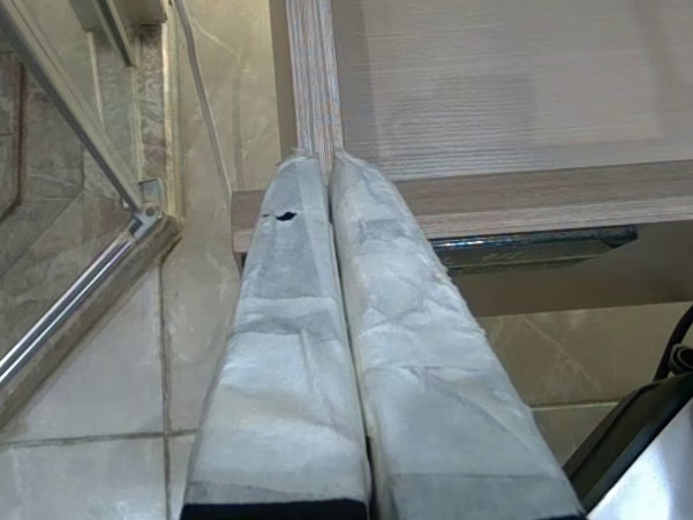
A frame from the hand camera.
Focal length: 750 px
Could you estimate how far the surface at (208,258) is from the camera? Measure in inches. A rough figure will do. 24 in
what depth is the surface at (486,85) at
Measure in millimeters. 401 mm
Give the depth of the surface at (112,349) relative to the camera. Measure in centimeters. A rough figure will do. 57 cm
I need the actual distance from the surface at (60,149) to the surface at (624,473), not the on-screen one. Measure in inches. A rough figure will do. 18 in
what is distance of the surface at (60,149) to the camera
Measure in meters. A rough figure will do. 0.58 m
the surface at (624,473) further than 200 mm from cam yes
